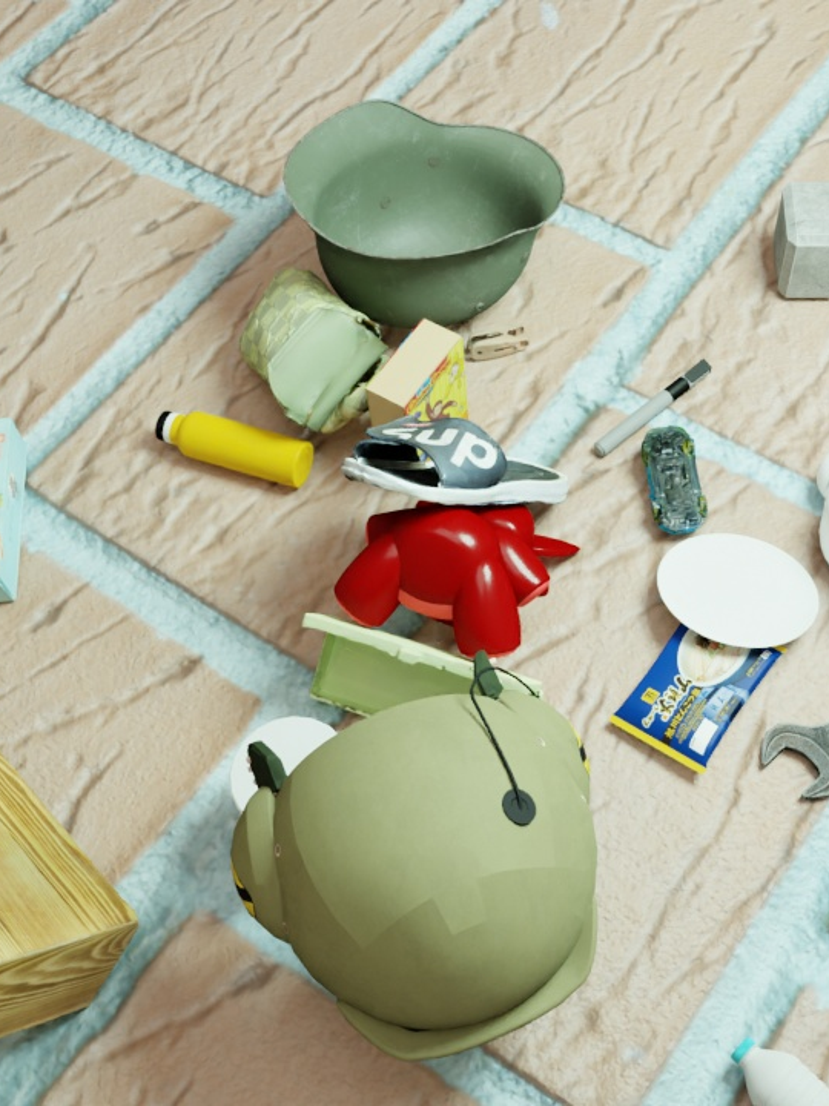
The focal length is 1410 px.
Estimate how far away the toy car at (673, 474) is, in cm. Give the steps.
Edges: (661, 426), (685, 536)
Actual span parallel to the image plane: about 9.9 cm
Span in pixels = sqrt((685 - 661)^2 + (536 - 426)^2) = 113 px
Depth = focal length * actual span / span in pixels = 1410 * 9.9 / 113 = 123.5 cm
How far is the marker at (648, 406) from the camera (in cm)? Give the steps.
Edges: (593, 454), (709, 363)
Actual span parallel to the image plane: about 13.5 cm
Span in pixels = sqrt((709 - 593)^2 + (454 - 363)^2) = 147 px
Depth = focal length * actual span / span in pixels = 1410 * 13.5 / 147 = 129.5 cm
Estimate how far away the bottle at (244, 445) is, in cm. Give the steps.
Edges: (155, 424), (311, 467)
Actual span parallel to the image plane: about 14.7 cm
Span in pixels = sqrt((311 - 155)^2 + (467 - 424)^2) = 162 px
Depth = focal length * actual span / span in pixels = 1410 * 14.7 / 162 = 127.9 cm
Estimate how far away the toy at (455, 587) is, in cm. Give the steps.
Edges: (334, 586), (549, 584)
Actual span parallel to the image plane: about 17.7 cm
Span in pixels = sqrt((549 - 334)^2 + (586 - 584)^2) = 215 px
Depth = focal length * actual span / span in pixels = 1410 * 17.7 / 215 = 116.1 cm
